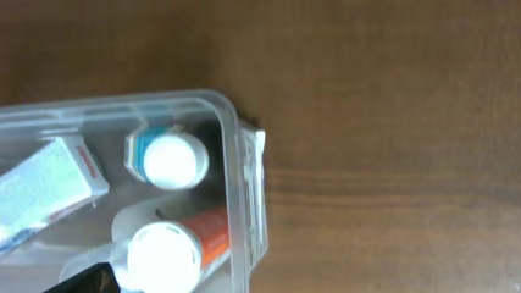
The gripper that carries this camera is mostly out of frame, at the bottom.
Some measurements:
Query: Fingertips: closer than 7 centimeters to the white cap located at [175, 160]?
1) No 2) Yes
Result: 1
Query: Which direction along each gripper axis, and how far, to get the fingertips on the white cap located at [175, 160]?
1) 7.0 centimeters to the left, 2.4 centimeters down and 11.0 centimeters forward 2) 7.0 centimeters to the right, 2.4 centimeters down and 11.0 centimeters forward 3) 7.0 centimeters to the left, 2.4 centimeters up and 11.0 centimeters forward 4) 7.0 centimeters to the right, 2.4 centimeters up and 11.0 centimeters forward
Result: 1
